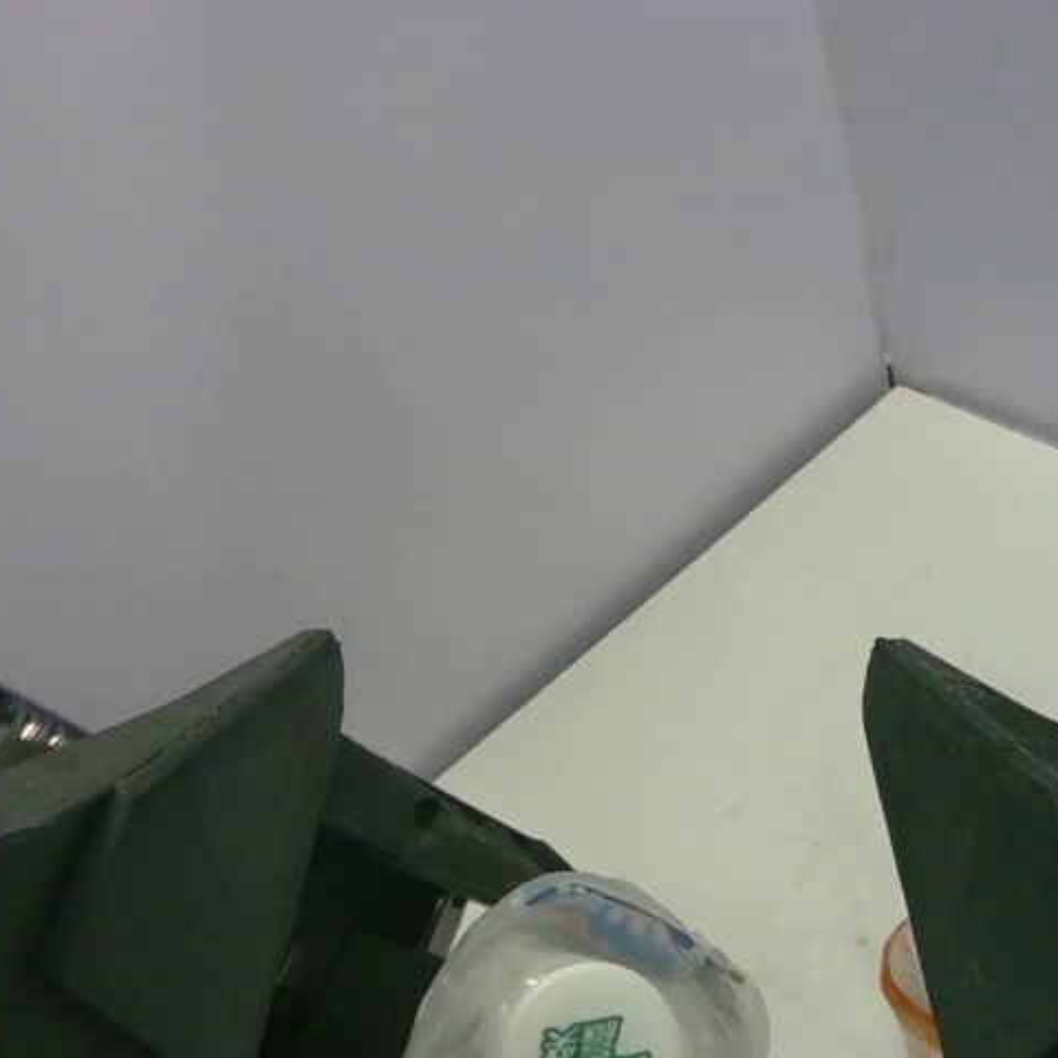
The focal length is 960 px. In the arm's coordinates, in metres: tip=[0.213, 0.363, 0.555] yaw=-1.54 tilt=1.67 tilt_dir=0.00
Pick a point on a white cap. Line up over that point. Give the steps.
White cap: at (589, 1003)
Where the gripper would land: below the image
Error right in the image ≈ -0.025 m
Error up in the image ≈ -0.029 m, ignoring height (the point only appears above the landing spot because of the viewpoint)
Image right, in the arm's axes = (cos(yaw), sin(yaw)) = (cos(-1.54), sin(-1.54)) = (0.031, -1.000)
Image up, in the arm's axes = (-sin(yaw), cos(yaw)) = (1.000, 0.031)
Move = error right × image right + error up × image up = -0.025 × (0.031, -1.000) + (-0.029) × (1.000, 0.031) = (-0.030, 0.024) m
Goal = tip + move = (0.213, 0.363) + (-0.030, 0.024) = (0.183, 0.387) m
Length of the move = √((-0.030)² + 0.024²) = 0.038 m
Lined up before moving (within 0.02 m)? 0.038 ≥ 0.02, so no
